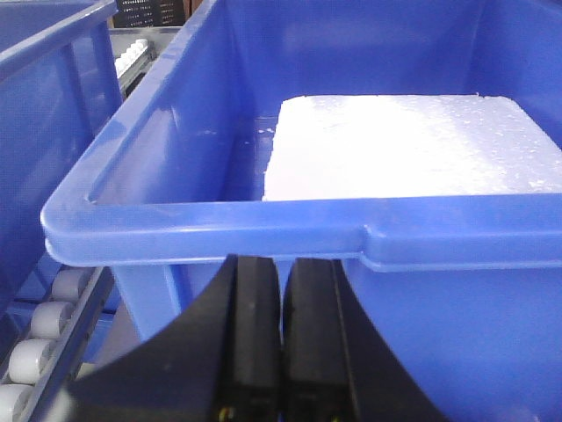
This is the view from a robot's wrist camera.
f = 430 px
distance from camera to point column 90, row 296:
13.7 in
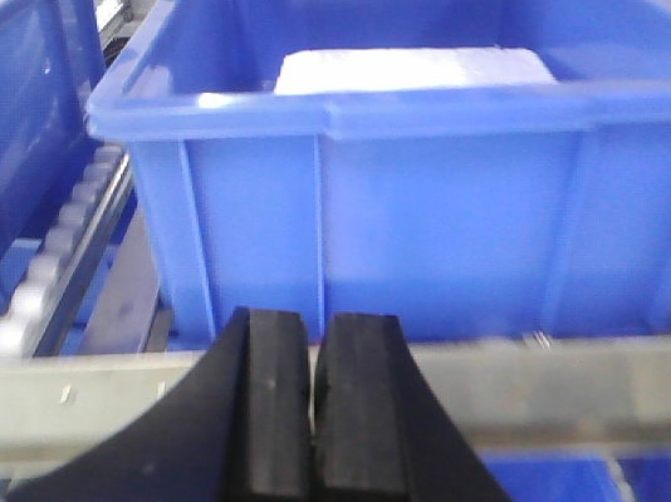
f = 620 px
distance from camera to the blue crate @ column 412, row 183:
13.4 in
